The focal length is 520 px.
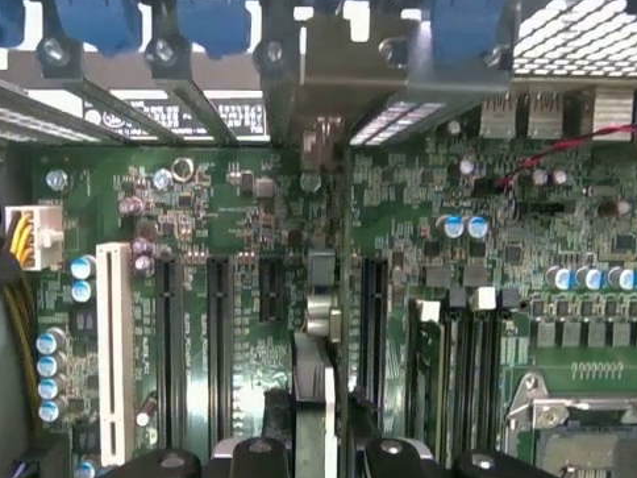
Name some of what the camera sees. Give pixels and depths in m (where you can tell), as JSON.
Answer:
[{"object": "gpu", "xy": [316, 385]}, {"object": "CPU socket", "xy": [610, 435], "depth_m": 0.221}]

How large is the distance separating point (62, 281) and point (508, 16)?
0.595 ft

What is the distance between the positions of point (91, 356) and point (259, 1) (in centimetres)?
16.6

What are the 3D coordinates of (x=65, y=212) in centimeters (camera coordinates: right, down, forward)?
(-10.0, -1.0, 20.0)

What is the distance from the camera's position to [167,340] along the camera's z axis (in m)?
0.21

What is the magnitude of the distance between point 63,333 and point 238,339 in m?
0.07

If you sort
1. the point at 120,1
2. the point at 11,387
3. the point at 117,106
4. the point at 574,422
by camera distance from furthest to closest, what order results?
the point at 574,422 → the point at 11,387 → the point at 117,106 → the point at 120,1

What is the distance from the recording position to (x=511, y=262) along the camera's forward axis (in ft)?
0.70

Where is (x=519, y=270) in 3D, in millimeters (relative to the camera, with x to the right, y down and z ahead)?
(82, 13, 215)

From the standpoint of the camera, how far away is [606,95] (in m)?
0.18

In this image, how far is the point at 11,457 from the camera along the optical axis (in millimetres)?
193

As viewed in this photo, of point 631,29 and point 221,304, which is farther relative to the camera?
point 221,304

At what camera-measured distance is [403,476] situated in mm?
93

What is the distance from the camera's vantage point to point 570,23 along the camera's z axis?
4.86 inches

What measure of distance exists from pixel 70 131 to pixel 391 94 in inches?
4.45

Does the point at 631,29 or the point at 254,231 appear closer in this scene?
the point at 631,29

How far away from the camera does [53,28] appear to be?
9.1 cm

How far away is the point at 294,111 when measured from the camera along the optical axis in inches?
5.16
